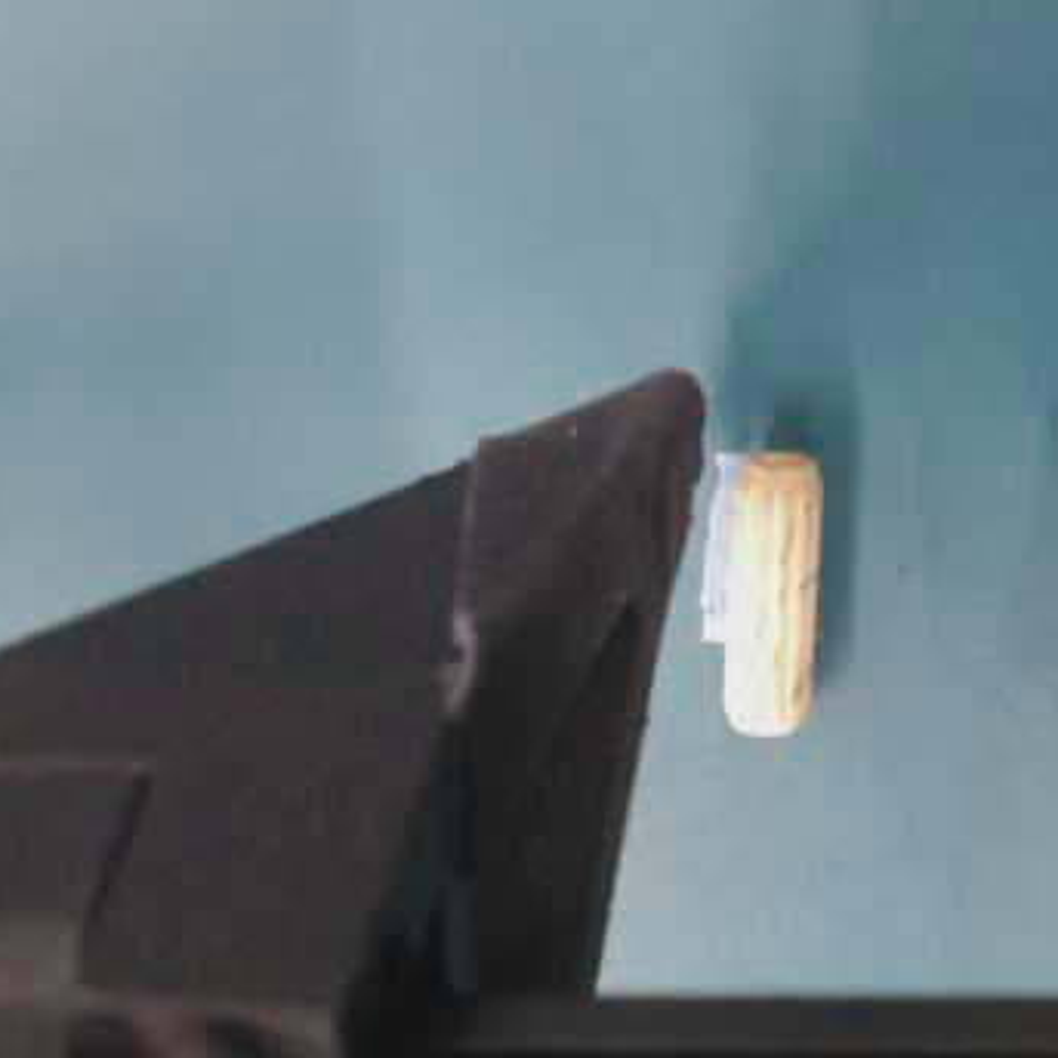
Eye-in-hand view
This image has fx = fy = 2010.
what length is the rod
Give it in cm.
2.3cm

